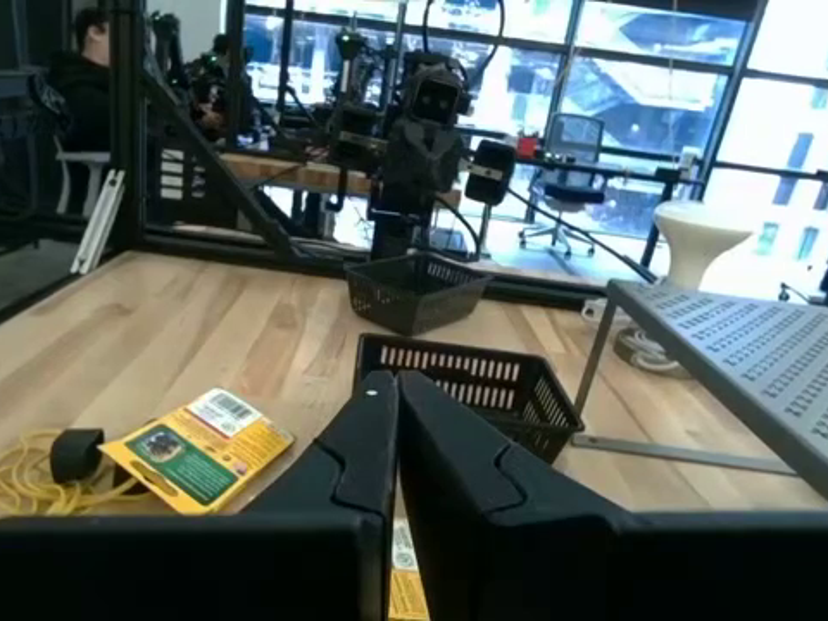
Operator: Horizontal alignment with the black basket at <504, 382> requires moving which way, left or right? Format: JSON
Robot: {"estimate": "right"}
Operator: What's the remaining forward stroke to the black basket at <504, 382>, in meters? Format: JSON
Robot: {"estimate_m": 0.322}
